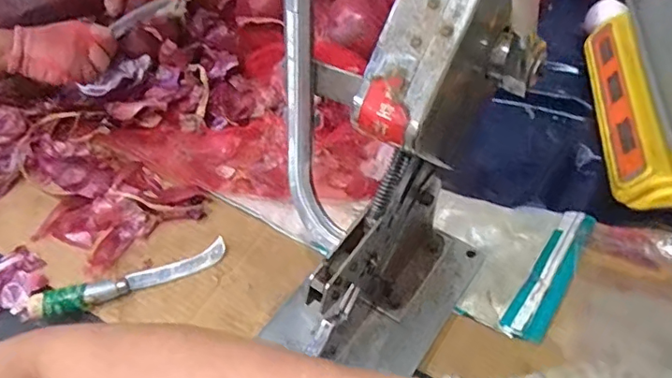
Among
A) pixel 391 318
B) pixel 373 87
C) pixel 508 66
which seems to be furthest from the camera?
pixel 391 318

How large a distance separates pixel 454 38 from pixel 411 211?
0.608 ft

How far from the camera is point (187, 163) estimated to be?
657mm

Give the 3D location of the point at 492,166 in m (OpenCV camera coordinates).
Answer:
(0.194, -0.028, 0.652)

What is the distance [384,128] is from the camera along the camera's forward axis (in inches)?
14.55

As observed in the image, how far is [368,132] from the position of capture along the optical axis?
1.243ft

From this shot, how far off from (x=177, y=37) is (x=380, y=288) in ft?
1.56

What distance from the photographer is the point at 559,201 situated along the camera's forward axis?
2.014ft

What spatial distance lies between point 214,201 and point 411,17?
36.1cm

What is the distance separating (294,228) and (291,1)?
0.32 metres

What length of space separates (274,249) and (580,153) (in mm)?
387

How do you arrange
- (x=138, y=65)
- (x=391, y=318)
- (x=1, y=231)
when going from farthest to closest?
(x=138, y=65)
(x=1, y=231)
(x=391, y=318)

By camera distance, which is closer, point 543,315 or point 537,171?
point 543,315

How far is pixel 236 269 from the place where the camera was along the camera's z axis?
585mm

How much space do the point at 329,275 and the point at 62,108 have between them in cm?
46.9

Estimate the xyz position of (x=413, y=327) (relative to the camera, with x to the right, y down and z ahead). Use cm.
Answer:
(7.8, 14.0, 53.0)

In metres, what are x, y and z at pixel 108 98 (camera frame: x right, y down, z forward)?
(-0.287, -0.114, 0.664)

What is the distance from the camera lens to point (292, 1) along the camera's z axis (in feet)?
1.14

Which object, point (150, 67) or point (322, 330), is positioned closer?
point (322, 330)

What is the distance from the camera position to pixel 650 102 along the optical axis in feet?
1.89

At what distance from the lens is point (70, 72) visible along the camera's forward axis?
25.56 inches

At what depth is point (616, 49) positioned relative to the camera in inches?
25.96

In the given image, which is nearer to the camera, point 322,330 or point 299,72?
point 299,72
